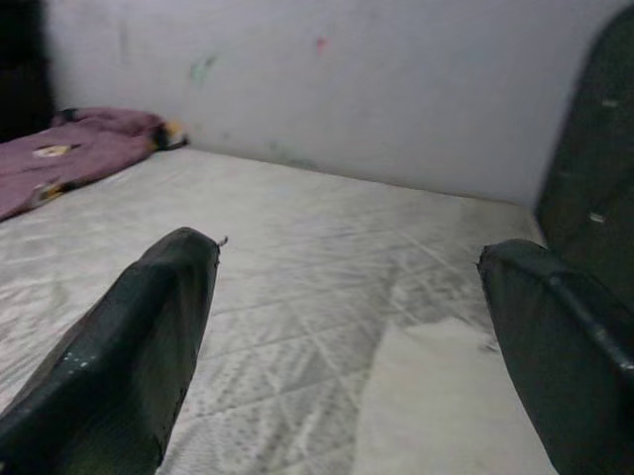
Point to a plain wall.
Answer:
(327, 80)

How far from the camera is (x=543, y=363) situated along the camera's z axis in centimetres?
7.6

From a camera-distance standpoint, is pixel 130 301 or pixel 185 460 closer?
pixel 130 301

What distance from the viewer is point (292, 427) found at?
51.4cm

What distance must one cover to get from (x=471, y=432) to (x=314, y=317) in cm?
36.8

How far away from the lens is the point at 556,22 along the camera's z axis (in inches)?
37.11

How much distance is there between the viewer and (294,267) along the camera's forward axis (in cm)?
83.1

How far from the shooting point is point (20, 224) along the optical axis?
935 mm

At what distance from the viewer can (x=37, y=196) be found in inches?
40.37

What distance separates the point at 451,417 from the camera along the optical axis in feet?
1.27

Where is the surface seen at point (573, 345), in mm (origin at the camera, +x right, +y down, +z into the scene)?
(42, 18, 67)

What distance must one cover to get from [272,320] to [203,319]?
2.010ft

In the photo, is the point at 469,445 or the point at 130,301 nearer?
the point at 130,301

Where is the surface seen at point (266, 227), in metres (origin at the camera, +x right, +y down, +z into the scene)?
(-0.120, -0.017, 0.977)

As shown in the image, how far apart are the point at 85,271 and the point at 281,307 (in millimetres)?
394

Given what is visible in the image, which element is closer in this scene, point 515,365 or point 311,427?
point 515,365

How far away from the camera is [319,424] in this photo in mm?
521

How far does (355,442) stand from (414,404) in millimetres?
129
